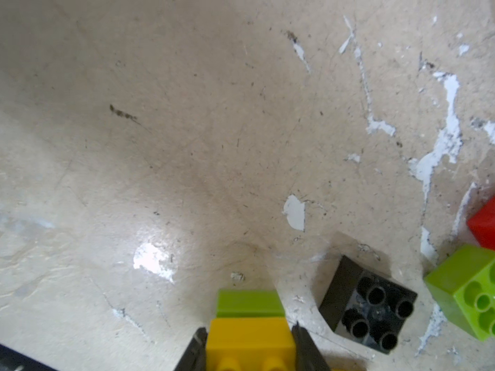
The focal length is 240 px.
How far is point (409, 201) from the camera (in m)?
0.127
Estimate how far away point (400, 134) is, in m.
0.122
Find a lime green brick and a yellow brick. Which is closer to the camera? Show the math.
Lime green brick: pixel (250, 303), depth ≈ 11.2 cm
Yellow brick: pixel (248, 365), depth ≈ 7.7 cm
Compare the depths: 7.7 < 11.2
Closer to the camera: yellow brick
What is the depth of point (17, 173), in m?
0.107
